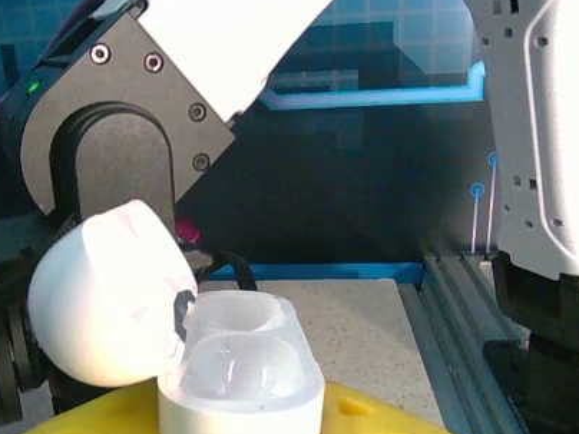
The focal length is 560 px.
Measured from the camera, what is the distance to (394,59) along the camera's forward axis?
2.187 ft

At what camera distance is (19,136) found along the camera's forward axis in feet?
0.522

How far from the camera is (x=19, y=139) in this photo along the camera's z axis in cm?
15.9

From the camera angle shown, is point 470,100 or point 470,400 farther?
point 470,100

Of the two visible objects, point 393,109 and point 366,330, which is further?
point 393,109

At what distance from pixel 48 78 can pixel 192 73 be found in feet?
0.153

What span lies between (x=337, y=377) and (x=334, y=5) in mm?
413

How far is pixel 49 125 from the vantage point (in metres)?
0.160

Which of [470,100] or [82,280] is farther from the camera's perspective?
[470,100]

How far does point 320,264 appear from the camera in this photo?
0.750 metres

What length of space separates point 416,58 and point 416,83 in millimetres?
30

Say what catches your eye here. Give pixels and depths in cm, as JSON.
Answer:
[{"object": "charging case", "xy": [240, 394], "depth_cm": 6.4}]

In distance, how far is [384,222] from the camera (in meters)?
0.729

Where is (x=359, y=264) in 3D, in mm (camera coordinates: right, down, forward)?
(90, 62, 748)

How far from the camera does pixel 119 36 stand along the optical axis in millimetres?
166

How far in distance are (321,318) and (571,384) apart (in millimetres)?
250

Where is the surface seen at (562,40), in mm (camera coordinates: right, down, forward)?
(136, -88, 292)

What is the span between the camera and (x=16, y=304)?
0.181 metres
